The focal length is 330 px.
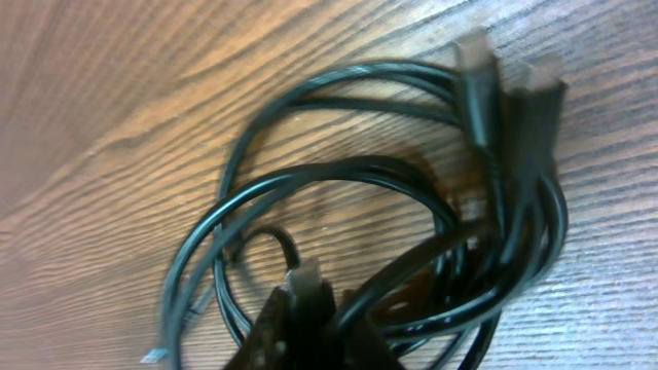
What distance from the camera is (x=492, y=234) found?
0.107 meters

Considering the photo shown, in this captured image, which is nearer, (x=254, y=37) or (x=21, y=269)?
(x=254, y=37)

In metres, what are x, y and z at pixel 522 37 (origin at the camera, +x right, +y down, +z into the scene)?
(0.059, -0.044, 0.099)

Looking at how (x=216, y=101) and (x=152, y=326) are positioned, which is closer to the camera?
(x=216, y=101)

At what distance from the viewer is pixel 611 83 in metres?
0.093

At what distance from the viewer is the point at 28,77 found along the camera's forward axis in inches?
8.26

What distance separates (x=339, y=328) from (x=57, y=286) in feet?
0.977

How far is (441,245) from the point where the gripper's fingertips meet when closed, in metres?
0.040

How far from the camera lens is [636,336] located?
0.106 m

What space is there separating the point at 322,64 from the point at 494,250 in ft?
0.293

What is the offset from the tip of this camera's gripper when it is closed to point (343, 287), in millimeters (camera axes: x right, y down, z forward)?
(8, 11, 53)

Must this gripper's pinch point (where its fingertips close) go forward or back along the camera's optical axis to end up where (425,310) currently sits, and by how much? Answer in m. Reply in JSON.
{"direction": "forward", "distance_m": 0.025}

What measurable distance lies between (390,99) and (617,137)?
0.068 metres

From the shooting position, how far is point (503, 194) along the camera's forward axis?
10.1 centimetres

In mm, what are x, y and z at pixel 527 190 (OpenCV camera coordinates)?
(58, 2, 95)

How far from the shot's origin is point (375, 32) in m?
0.116

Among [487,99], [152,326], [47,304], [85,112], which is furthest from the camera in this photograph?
[47,304]

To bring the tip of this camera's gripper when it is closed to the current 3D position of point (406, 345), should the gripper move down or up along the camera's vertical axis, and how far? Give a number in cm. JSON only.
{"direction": "down", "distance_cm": 3.1}

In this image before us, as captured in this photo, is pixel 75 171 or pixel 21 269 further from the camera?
pixel 21 269

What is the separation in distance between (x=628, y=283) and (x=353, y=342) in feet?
0.320

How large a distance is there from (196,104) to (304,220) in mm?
75

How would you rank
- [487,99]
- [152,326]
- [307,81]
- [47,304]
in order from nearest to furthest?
1. [487,99]
2. [307,81]
3. [152,326]
4. [47,304]

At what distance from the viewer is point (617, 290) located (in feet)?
0.344

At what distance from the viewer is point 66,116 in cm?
20.3

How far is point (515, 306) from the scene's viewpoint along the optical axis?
0.119 metres

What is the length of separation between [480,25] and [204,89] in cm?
11.6

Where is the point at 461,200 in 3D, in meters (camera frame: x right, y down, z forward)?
(0.048, 0.006, 0.118)
